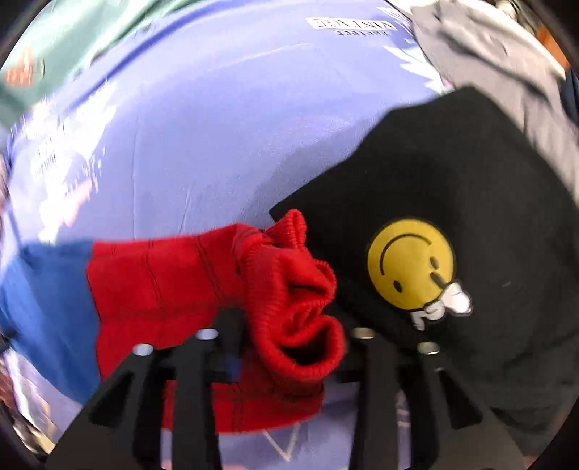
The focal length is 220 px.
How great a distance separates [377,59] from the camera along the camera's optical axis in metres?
0.216

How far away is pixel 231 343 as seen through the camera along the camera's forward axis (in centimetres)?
7.2

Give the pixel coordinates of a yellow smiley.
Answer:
(409,267)

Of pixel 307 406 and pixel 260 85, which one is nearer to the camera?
pixel 307 406

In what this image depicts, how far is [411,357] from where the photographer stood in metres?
0.066

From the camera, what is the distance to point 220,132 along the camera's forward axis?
19.3 cm

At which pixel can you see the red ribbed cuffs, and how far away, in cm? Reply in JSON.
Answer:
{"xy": [297, 310], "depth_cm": 8.2}

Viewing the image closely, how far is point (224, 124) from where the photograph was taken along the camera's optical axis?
19.5cm

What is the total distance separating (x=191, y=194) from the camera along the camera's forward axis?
0.580 feet

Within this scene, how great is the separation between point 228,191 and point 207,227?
3.4 centimetres

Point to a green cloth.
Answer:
[72,32]

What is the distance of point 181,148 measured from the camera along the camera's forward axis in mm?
192

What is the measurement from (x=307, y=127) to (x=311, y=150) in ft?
0.091

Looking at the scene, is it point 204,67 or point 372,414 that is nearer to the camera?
point 372,414

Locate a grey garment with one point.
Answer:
(499, 72)

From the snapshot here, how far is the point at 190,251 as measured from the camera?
13.6cm

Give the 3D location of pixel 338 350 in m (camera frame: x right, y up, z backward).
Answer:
(0.019, -0.040, -0.071)

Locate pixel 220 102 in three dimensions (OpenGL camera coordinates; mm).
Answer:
(-72, 148, -205)

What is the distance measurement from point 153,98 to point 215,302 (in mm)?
279

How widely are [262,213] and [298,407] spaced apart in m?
0.133
